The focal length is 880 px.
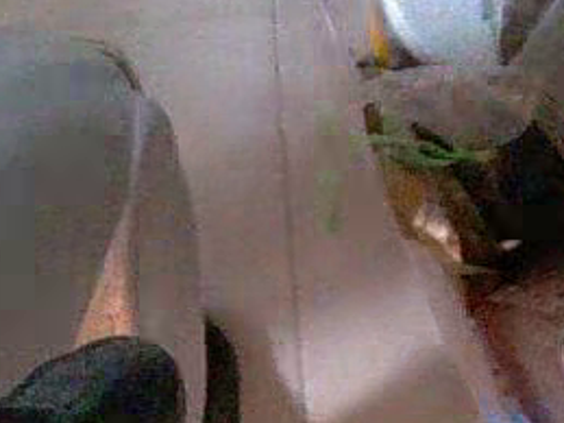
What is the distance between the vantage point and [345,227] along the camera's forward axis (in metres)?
0.562

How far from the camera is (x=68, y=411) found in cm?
7.9

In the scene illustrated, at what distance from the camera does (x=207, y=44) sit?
584 mm

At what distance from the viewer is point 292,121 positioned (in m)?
0.573

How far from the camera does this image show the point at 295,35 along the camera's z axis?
58.2 centimetres

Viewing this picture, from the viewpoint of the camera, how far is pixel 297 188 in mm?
567

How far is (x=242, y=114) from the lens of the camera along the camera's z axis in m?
0.577

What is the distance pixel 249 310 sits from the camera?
561 millimetres
